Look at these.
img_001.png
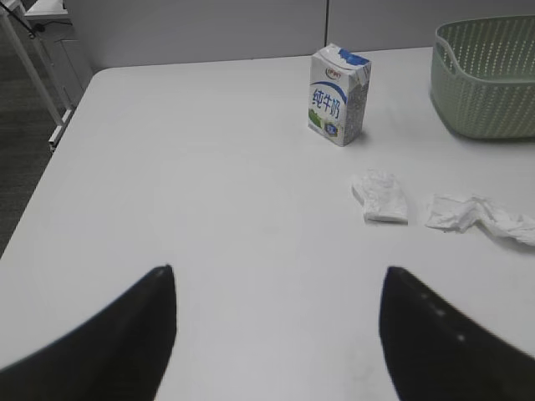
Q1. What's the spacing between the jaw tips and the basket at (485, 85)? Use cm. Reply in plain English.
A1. Straight-line range from the fingertips to the basket at (485, 85): 44.5cm.

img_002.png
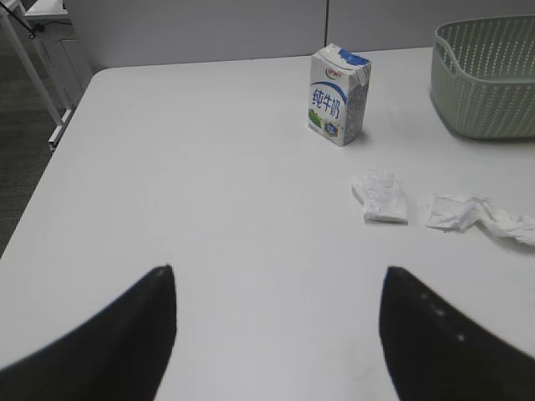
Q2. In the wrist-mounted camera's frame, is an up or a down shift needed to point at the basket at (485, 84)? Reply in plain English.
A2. Going by the hand-eye camera, the hand must shift toward the basket at (485, 84) up.

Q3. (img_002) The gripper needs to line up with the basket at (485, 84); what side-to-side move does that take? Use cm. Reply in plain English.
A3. Seen from the wrist camera, the basket at (485, 84) is offset from the fingertips by 23.6cm to the right.

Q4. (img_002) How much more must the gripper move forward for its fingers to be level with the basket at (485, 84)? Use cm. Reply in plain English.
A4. The approach-axis offset between the TCP and the basket at (485, 84) is 37.5cm.

